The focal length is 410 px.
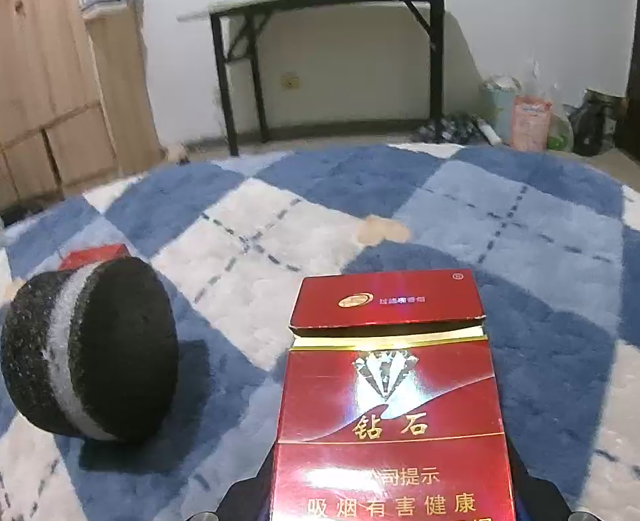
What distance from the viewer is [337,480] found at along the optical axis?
8.2 centimetres

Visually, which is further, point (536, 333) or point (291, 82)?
point (291, 82)

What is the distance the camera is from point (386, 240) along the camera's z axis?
217 mm

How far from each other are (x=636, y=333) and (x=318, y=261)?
0.523 feet

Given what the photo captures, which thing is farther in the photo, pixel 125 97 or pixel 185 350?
pixel 125 97

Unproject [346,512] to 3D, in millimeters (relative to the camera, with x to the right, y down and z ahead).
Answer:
(4, 53, 76)

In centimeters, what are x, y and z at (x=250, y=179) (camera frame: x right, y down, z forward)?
(-5.4, -6.2, 30.9)

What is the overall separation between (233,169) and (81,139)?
5.620 ft

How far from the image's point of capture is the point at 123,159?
1.73m

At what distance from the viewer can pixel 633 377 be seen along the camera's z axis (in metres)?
0.12

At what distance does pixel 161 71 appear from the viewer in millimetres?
1832

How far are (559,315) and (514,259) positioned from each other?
0.04m

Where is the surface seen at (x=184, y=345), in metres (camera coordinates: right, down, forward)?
(-0.065, 0.038, 0.186)

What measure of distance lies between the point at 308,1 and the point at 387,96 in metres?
0.66

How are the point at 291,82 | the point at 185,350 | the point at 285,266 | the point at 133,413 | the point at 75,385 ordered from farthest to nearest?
the point at 291,82 > the point at 285,266 > the point at 185,350 > the point at 133,413 > the point at 75,385

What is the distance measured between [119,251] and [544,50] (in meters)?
2.06

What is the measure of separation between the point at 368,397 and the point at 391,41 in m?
1.92

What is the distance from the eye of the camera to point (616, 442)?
105 mm

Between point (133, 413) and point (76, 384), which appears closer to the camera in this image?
point (76, 384)

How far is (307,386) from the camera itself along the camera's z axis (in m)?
0.10

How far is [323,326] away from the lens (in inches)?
4.52

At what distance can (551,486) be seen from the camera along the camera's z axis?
0.237 ft

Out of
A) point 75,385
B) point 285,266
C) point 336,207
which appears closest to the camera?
point 75,385
